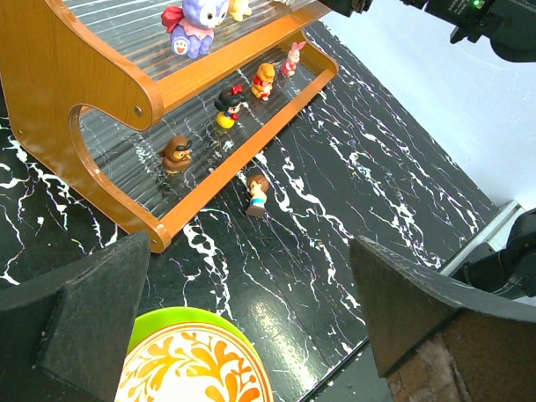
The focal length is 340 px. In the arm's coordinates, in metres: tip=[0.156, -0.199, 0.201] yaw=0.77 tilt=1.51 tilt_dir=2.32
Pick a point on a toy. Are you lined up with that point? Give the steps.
Toy: at (190, 24)
Going straight down, the gripper lands at: (182, 328)
Error right in the image ≈ -0.047 m (as if seen from straight overhead; perspective puts the point's pixel right of the landing spot)
Error up in the image ≈ 0.180 m
Image right, in the arm's axes = (cos(yaw), sin(yaw)) = (cos(0.77), sin(0.77)) = (0.718, 0.696)
Image up, in the arm's axes = (-sin(yaw), cos(yaw)) = (-0.696, 0.718)
Move = error right × image right + error up × image up = -0.047 × (0.718, 0.696) + 0.180 × (-0.696, 0.718) = (-0.159, 0.097) m
Goal = tip + move = (0.156, -0.199) + (-0.159, 0.097) = (-0.003, -0.102) m
Length of the move = √((-0.159)² + 0.097²) = 0.186 m
Lined up (within 0.02 m)? 0.186 ≥ 0.02, so no
